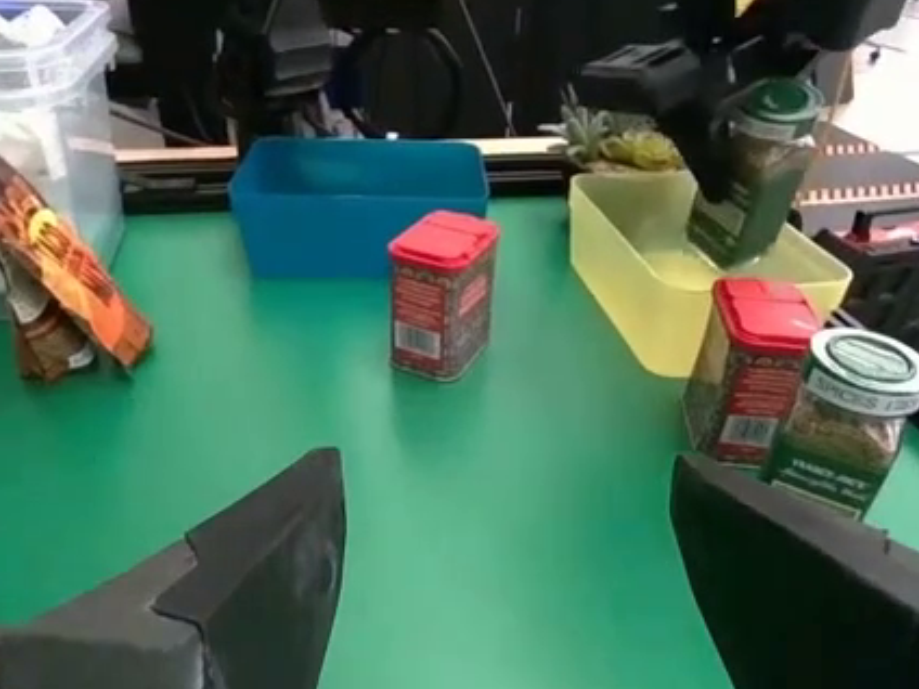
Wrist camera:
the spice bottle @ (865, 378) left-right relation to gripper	right
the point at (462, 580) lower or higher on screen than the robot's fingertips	lower
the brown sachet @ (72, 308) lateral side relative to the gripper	left
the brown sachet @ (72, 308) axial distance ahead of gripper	27 cm
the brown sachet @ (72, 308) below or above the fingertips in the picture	above
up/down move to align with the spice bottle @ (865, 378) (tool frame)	down 4 cm
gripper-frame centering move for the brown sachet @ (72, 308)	left 22 cm, down 5 cm
